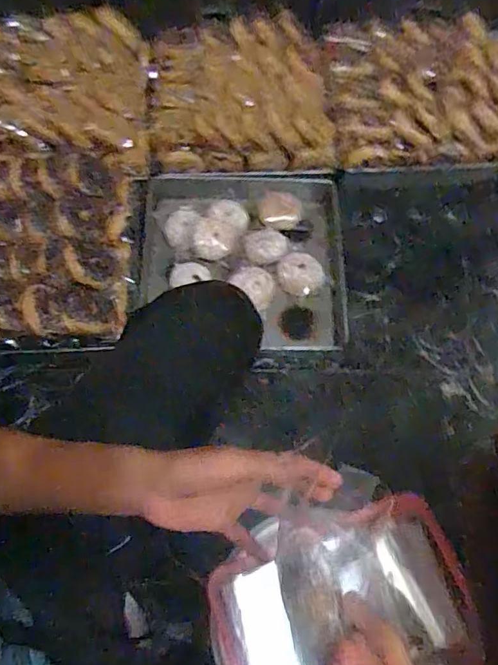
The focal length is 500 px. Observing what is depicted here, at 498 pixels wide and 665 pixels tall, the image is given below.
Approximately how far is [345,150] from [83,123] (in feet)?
1.865

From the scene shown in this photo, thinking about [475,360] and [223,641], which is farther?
[475,360]

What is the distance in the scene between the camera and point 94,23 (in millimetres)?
1182

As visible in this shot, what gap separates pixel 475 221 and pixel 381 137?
0.309m

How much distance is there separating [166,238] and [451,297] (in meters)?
0.626

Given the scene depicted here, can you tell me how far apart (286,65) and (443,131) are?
0.373m

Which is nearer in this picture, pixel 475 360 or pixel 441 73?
pixel 475 360

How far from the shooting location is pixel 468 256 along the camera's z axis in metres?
1.139

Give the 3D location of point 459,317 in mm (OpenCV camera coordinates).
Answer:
(441, -27, 1090)

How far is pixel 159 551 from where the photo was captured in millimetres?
473

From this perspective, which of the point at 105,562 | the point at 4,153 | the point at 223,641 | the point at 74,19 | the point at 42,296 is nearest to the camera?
the point at 105,562

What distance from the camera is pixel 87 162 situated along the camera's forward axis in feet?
3.486

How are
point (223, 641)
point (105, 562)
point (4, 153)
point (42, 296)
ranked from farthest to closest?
point (4, 153)
point (42, 296)
point (223, 641)
point (105, 562)

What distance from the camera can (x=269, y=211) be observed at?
122.6cm

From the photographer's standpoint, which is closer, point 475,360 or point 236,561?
point 236,561

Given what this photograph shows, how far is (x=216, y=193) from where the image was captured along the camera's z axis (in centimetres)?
120.2

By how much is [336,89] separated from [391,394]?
68.2cm

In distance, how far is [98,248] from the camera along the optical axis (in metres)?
0.981

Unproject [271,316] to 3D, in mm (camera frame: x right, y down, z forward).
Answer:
(45, -30, 1062)

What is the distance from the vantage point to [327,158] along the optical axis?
117.9 centimetres

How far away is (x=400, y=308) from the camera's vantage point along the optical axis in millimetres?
1114

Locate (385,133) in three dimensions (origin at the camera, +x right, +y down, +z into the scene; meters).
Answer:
(0.295, -0.429, 1.169)

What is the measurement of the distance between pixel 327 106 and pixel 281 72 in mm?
123
